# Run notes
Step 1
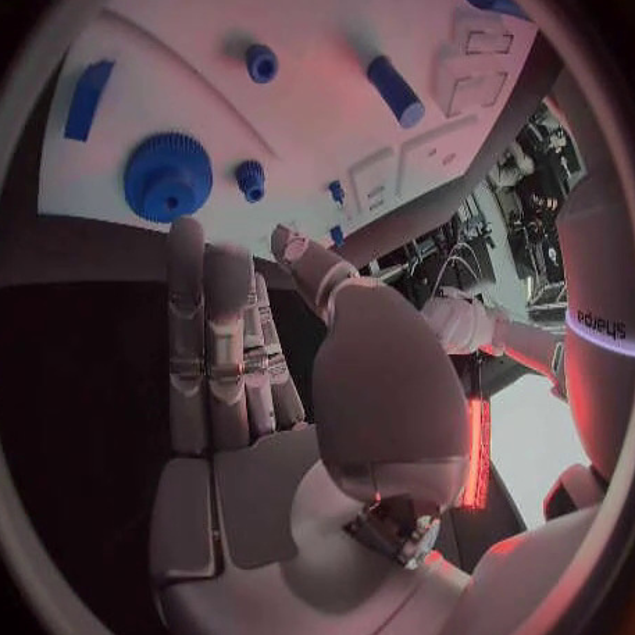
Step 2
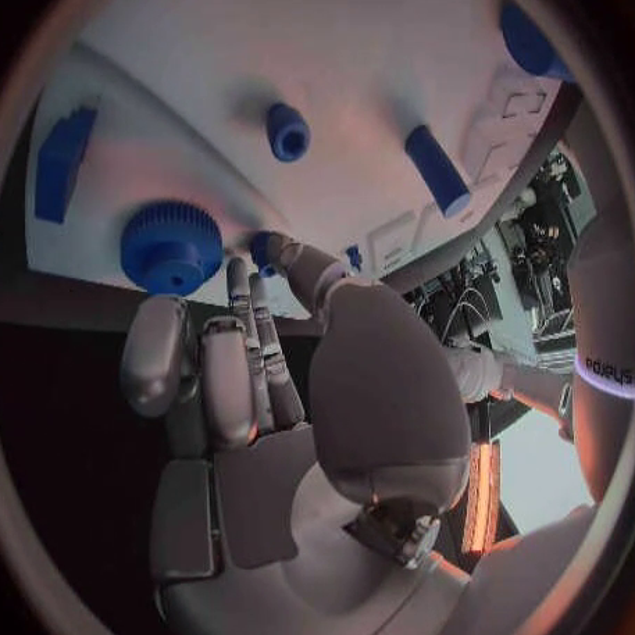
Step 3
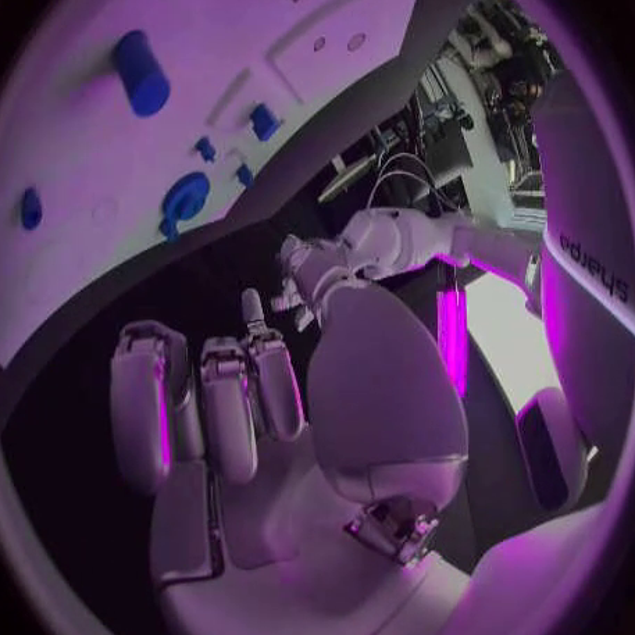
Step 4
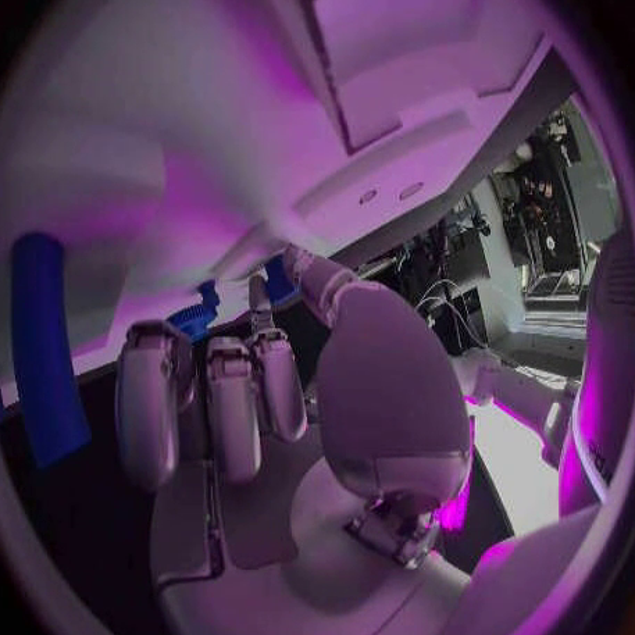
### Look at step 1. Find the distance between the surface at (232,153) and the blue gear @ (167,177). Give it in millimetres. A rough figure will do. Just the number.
51

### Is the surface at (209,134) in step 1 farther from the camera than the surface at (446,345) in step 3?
Nope

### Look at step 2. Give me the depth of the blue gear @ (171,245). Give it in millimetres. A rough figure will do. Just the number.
74

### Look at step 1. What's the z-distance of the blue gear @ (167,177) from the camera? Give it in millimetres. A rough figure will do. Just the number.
76

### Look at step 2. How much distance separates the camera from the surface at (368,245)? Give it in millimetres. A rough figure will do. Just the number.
209

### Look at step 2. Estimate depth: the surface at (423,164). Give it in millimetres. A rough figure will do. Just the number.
84

